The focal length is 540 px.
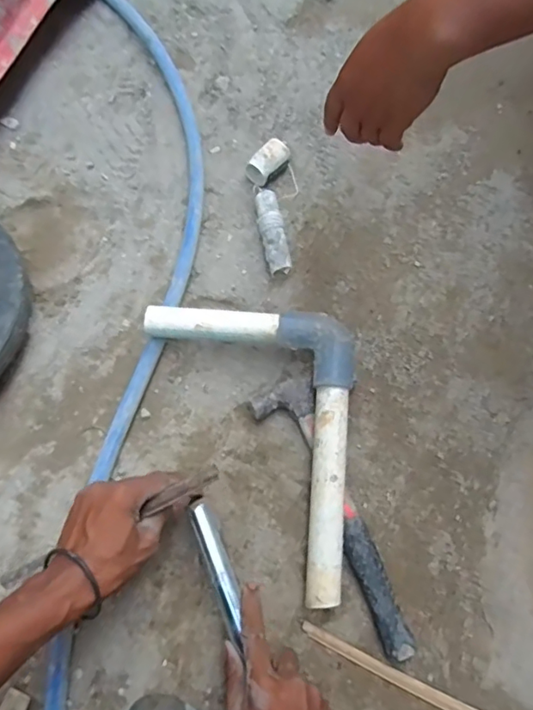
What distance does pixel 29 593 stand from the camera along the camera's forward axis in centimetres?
38.7

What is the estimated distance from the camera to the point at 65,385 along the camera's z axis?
0.58 m

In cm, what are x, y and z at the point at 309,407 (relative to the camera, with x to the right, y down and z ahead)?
(4.5, 5.4, 55.9)

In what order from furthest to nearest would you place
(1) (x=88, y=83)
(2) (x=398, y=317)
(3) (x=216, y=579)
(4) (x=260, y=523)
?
(1) (x=88, y=83)
(2) (x=398, y=317)
(4) (x=260, y=523)
(3) (x=216, y=579)

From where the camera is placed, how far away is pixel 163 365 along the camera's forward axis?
59.0cm

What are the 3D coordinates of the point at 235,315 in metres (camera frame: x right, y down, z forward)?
(-0.032, -0.041, 0.565)

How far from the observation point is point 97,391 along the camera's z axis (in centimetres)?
58.0

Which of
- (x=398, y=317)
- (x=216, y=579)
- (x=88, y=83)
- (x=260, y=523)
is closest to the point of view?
(x=216, y=579)

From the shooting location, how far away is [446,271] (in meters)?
0.64

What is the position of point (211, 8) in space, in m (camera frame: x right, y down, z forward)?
(-0.076, -0.483, 0.753)

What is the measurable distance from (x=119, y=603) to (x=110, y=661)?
0.05 metres

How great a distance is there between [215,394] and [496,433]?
0.30m

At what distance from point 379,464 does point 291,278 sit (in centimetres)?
23.2

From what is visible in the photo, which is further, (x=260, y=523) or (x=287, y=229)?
(x=287, y=229)

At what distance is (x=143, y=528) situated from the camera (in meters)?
0.44

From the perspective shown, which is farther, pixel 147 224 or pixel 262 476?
pixel 147 224

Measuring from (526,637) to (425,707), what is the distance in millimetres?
118

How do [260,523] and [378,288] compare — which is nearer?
[260,523]

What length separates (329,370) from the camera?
0.54 meters

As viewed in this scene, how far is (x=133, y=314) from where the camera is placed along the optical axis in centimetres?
61.1

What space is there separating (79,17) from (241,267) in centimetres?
42.4

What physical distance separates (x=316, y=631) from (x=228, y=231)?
0.44m

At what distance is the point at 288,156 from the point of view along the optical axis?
0.65m
